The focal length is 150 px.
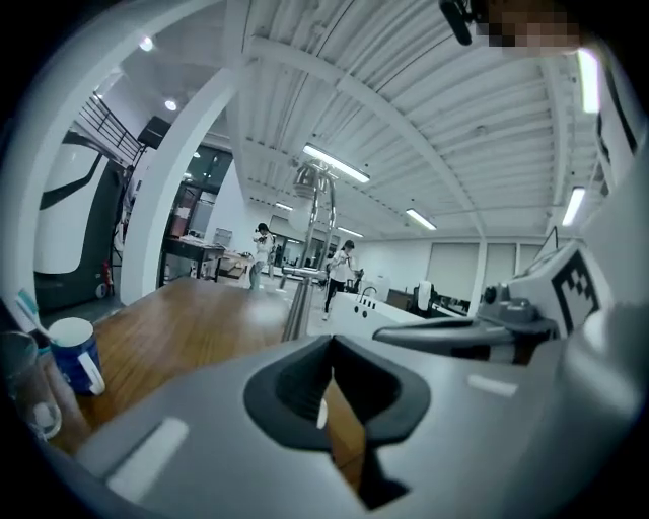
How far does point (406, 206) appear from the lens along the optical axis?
3.162 m

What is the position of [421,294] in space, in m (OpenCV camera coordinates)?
(1.749, 0.632, 2.578)

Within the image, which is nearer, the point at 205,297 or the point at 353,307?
the point at 205,297

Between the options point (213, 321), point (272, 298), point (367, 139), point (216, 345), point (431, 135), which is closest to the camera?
point (216, 345)

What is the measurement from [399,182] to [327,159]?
1405mm

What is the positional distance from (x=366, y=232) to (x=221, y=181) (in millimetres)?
4932

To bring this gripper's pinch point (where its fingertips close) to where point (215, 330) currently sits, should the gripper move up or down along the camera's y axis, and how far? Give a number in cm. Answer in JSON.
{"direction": "down", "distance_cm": 14.8}

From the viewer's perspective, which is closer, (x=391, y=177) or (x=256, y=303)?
(x=256, y=303)

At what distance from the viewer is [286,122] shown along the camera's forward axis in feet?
5.226

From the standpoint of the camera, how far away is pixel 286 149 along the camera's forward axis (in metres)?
2.206

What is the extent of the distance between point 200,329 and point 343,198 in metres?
3.658

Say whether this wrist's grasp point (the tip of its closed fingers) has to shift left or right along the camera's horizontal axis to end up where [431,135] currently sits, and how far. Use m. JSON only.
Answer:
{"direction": "right", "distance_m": 1.195}

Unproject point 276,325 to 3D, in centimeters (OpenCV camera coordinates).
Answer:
(-18.9, 23.9, 52.0)

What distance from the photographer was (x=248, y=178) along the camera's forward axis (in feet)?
11.149

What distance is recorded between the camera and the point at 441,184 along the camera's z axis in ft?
6.674

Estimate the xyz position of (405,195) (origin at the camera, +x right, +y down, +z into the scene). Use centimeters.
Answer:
(154.2, -131.7, 273.6)

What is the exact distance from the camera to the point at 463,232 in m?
2.948

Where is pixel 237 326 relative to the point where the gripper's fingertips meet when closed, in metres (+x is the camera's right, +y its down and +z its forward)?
(-0.297, 0.159, 0.318)

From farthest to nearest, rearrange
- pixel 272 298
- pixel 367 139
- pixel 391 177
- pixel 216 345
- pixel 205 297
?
pixel 391 177
pixel 367 139
pixel 272 298
pixel 205 297
pixel 216 345

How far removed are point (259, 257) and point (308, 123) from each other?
2.348 meters

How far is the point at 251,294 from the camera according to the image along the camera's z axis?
0.816 metres

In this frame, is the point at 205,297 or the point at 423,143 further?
the point at 423,143

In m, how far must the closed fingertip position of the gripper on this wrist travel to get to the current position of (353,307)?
2.106

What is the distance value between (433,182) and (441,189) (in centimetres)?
22.3

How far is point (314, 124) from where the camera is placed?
1.555 metres

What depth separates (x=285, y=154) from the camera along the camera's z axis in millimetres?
2313

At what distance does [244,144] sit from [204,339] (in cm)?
294.9
